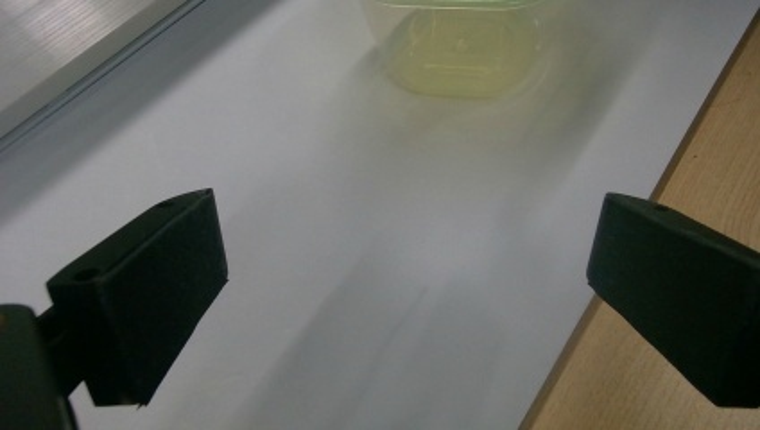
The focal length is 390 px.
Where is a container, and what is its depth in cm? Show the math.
Pixel: (457, 45)
Edge pixels: (379, 48), (538, 48)
Apparent size = 538 − 379 = 159 px
Physical size ≈ 7.5 cm
Depth = focal length × physical size / apparent size = 390 × 7.5 / 159 = 18.4 cm
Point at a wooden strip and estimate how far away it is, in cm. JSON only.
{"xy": [613, 389], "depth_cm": 12.3}
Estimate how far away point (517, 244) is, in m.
0.136
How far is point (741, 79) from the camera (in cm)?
17.4
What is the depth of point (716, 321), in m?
0.058
